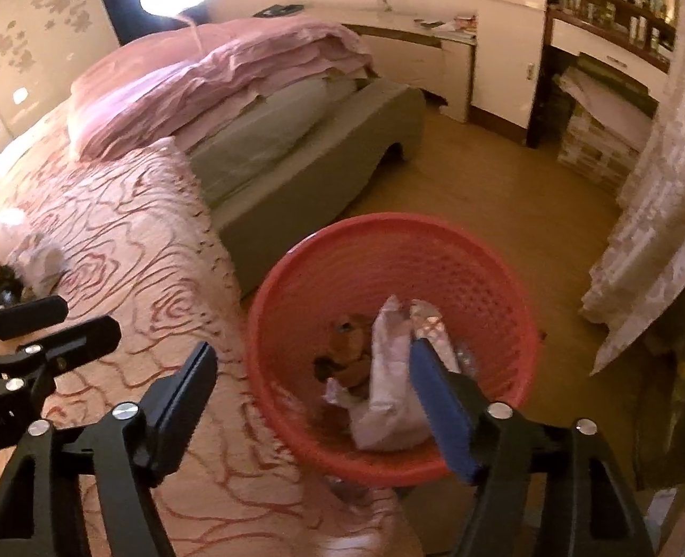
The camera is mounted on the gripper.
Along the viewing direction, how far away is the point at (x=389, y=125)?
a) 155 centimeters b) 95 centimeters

b) 95 centimeters

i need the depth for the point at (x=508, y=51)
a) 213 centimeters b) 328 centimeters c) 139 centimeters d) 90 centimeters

d) 90 centimeters

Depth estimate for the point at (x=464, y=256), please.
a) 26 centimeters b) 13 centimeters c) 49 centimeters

a) 26 centimeters

